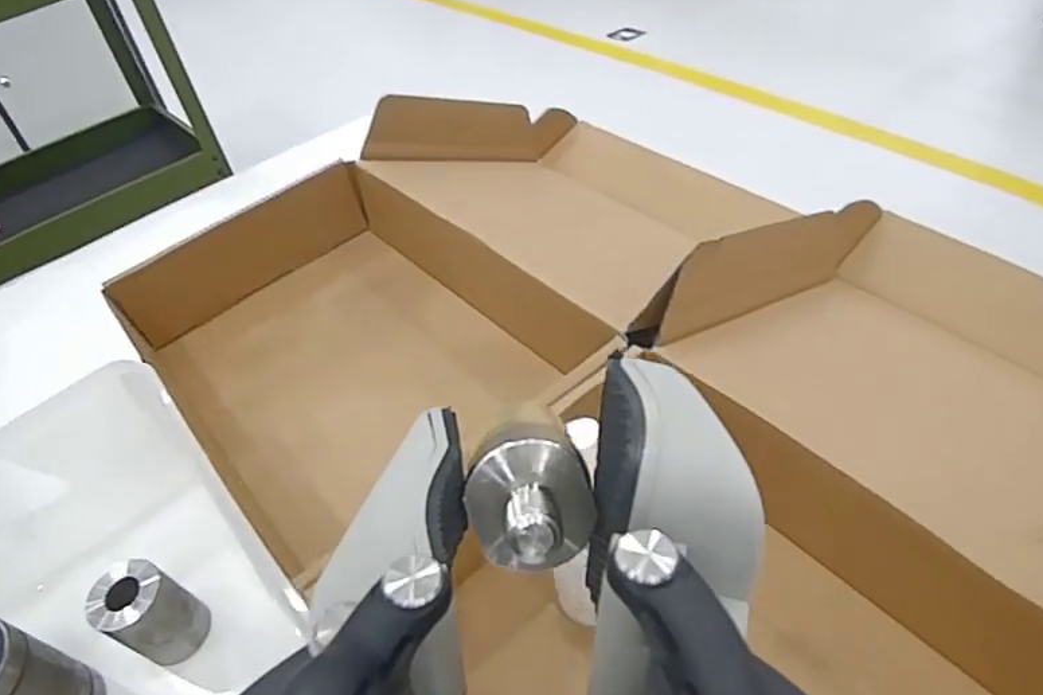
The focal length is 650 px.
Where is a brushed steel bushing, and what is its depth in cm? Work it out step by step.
Pixel: (143, 612)
Opposite edges: (98, 581), (203, 642)
Apparent size = √((203 - 98)² + (642 - 581)²) = 121 px
True size ≈ 5.9 cm
Depth = focal length × true size / apparent size = 650 × 5.9 / 121 = 31.7 cm
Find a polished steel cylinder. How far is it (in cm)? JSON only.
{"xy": [519, 506], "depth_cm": 11.0}
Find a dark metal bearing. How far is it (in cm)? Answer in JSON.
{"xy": [3, 679], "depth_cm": 27.0}
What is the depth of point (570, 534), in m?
0.116
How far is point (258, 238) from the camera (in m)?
0.501
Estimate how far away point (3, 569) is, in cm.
35.5
